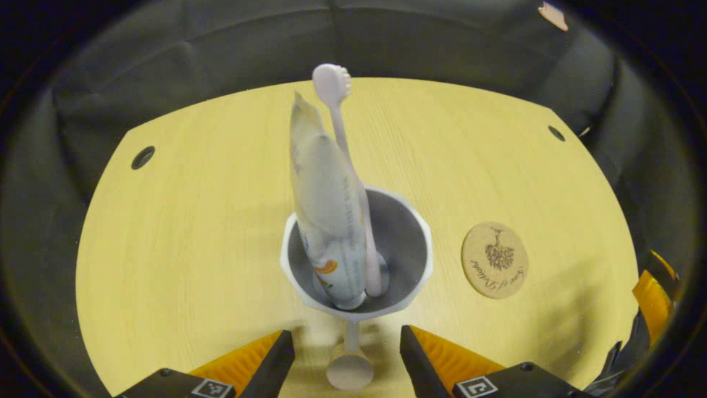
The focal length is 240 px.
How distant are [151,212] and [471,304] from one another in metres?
0.405

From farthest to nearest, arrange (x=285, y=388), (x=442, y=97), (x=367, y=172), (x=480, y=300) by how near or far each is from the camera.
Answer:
(x=442, y=97) → (x=367, y=172) → (x=480, y=300) → (x=285, y=388)

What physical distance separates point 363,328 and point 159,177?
0.358 metres

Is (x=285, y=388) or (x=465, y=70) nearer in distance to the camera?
(x=285, y=388)

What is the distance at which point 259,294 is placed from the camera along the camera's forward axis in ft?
0.589

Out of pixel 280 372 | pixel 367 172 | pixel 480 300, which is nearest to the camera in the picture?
pixel 280 372

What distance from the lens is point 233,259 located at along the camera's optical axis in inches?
7.76

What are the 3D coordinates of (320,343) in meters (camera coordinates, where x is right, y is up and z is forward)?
(-0.027, -0.138, 0.159)

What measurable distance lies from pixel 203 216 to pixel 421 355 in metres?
0.256

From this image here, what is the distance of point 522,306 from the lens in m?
0.181

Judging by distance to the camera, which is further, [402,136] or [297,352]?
[402,136]

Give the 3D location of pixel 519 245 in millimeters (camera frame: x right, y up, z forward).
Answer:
(202, -55, 222)

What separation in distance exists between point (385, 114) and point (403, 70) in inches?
9.34

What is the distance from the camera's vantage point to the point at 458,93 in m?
0.402

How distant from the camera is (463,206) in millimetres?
247

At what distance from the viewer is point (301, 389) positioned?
130mm

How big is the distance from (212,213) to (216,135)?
0.162m

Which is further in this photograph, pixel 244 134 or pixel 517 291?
pixel 244 134

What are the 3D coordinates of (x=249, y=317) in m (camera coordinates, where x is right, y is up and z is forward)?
(-0.093, -0.118, 0.166)

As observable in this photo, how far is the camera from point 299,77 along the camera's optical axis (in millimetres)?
441

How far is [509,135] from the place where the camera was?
1.121 feet

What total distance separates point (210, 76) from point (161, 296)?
1.645 feet

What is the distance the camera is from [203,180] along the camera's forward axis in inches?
9.94
